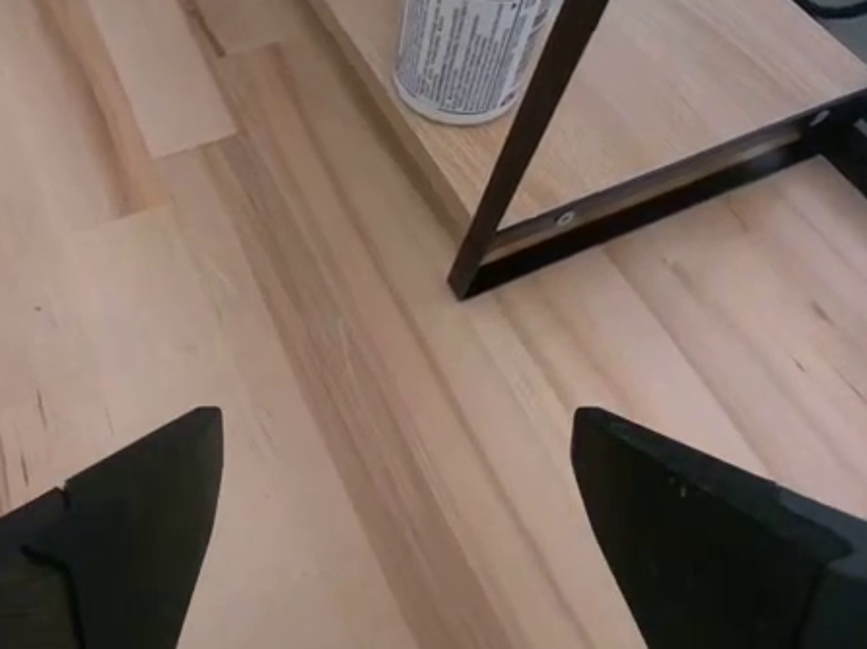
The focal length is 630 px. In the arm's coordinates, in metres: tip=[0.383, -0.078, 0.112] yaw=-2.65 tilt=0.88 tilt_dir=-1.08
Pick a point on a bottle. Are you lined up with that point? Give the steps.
Bottle: at (477, 14)
Going straight down, the gripper lands at: (372, 551)
Gap right in the image ≈ 0.030 m
Gap up in the image ≈ 0.146 m
Image right, in the arm's axes = (cos(yaw), sin(yaw)) = (cos(-2.65), sin(-2.65)) = (-0.882, -0.472)
Image up, in the arm's axes = (-sin(yaw), cos(yaw)) = (0.472, -0.882)
Move = gap right × image right + gap up × image up = 0.030 × (-0.882, -0.472) + 0.146 × (0.472, -0.882) = (0.042, -0.143) m
Target = tip + move = (0.383, -0.078) + (0.042, -0.143) = (0.425, -0.221) m
Length of the move = √(0.042² + (-0.143)²) = 0.149 m
Lined up (within 0.02 m)? 0.149 ≥ 0.02, so no
